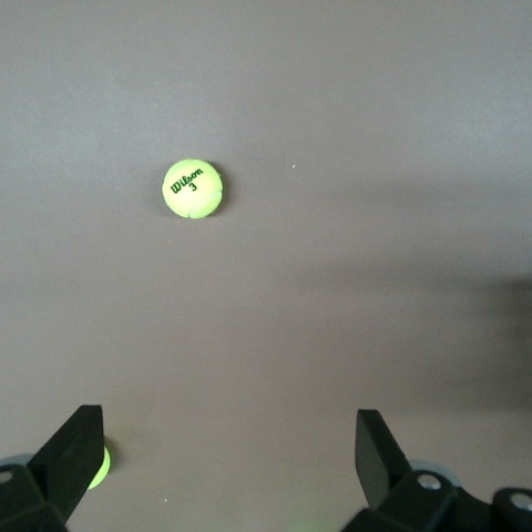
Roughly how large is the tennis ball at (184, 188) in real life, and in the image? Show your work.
Actual size ≈ 6.8 cm
Endpoints: (162, 188), (222, 188)
Size in pixels = 222 - 162 = 60 px
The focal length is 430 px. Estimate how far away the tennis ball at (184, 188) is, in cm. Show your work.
Depth = focal length × actual size / size in pixels = 430 × 6.8 / 60 = 48.7 cm
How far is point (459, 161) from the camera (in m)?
0.517
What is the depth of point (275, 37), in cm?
49.1
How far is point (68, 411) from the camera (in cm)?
61.9
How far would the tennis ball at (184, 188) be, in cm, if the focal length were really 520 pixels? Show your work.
Depth = focal length × actual size / size in pixels = 520 × 6.8 / 60 = 58.9 cm
